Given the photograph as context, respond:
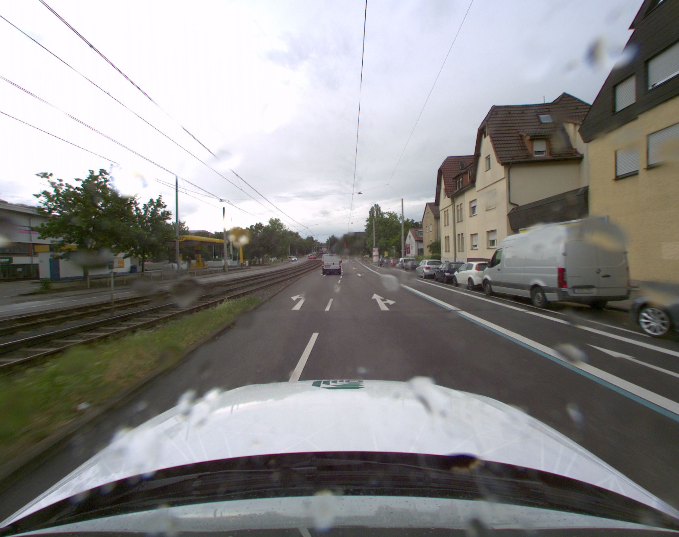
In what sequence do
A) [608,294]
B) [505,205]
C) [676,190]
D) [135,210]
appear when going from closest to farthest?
[608,294] → [676,190] → [505,205] → [135,210]

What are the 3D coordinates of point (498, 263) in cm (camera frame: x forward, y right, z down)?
(1300, 652, -19)

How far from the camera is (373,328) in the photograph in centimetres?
717

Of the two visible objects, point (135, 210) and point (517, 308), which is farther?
point (135, 210)

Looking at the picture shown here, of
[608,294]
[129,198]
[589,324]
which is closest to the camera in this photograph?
[589,324]

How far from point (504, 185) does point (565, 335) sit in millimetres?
19969

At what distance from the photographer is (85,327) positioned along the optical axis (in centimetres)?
777

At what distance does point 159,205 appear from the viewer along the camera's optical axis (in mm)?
31678

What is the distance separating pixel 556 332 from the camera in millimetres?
6647

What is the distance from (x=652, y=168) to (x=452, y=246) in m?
24.6

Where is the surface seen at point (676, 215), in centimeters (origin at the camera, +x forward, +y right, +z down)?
(1115, 1179, -184)

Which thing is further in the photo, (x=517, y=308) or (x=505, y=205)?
(x=505, y=205)

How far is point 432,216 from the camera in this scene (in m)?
54.7

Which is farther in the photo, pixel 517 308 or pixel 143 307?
pixel 143 307

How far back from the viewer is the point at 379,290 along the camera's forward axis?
16080 mm

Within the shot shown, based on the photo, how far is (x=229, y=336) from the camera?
6.55 meters

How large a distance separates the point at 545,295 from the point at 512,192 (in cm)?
1566

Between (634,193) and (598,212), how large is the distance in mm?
2010

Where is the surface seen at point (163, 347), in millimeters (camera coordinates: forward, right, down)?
(5031, -2857, 1259)

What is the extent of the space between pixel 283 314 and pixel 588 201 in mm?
15778

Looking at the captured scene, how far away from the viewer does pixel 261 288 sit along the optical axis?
725 inches

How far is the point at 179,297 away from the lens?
603 inches

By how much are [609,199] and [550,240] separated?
24.9 ft
